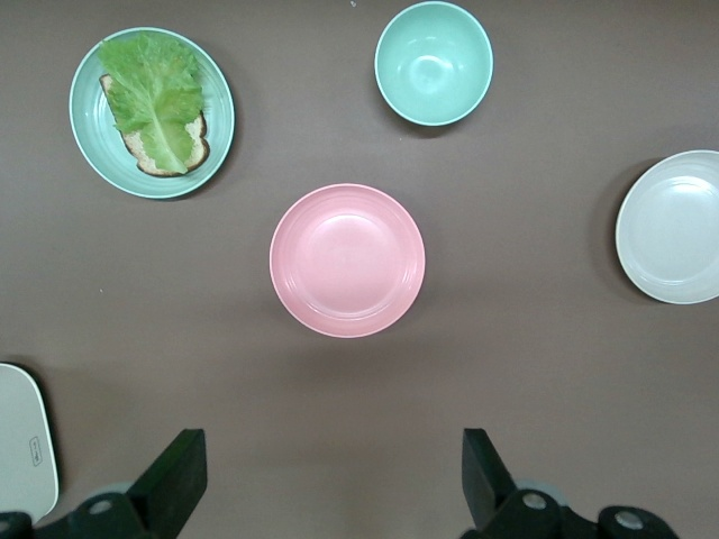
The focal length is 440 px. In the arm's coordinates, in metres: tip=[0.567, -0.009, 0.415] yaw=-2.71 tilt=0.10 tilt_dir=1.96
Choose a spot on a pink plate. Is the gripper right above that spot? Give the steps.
Pink plate: pixel (346, 262)
Going straight down, the gripper lands at: (356, 263)
Gap right in the image ≈ -0.012 m
Gap up in the image ≈ 0.002 m
Image right, in the arm's axes = (cos(yaw), sin(yaw)) = (cos(-2.71), sin(-2.71)) = (-0.908, -0.418)
Image up, in the arm's axes = (-sin(yaw), cos(yaw)) = (0.418, -0.908)
Move = gap right × image right + gap up × image up = -0.012 × (-0.908, -0.418) + 0.002 × (0.418, -0.908) = (0.012, 0.003) m
New position = tip + move = (0.567, -0.009) + (0.012, 0.003) = (0.579, -0.006) m
Distance to move = √(0.012² + 0.003²) = 0.012 m
Lined up (within 0.02 m)? 0.012 < 0.02, so yes
